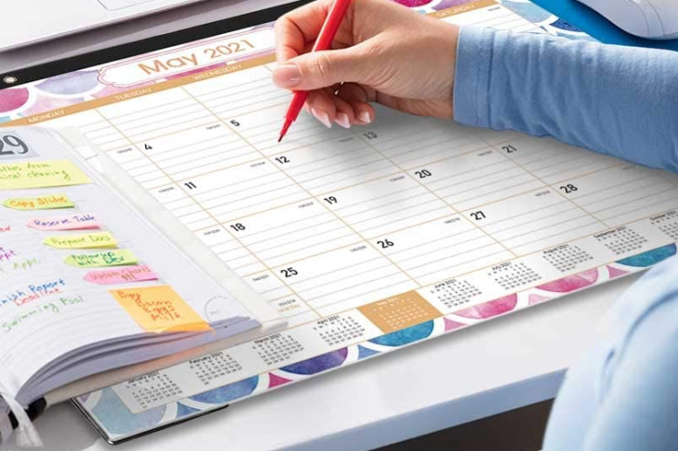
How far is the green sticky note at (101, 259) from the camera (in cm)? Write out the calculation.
Edge pixels: (64, 261), (136, 256)
True size ≈ 4.7 cm
Apparent size = √((136 - 64)² + (261 - 256)²) = 72 px
Focal length ≈ 2950 px
Distance from the camera = focal length · true size / apparent size = 2950 · 4.7 / 72 = 192.6 cm
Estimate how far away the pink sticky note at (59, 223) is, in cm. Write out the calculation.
Edge pixels: (27, 223), (100, 223)
True size ≈ 4.9 cm
Apparent size = 100 - 27 = 73 px
Distance from the camera = focal length · true size / apparent size = 2950 · 4.9 / 73 = 198.0 cm
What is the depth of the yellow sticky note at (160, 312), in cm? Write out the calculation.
Edge pixels: (109, 290), (210, 329)
True size ≈ 7.0 cm
Apparent size = √((210 - 109)² + (329 - 290)²) = 108 px
Distance from the camera = focal length · true size / apparent size = 2950 · 7.0 / 108 = 191.2 cm
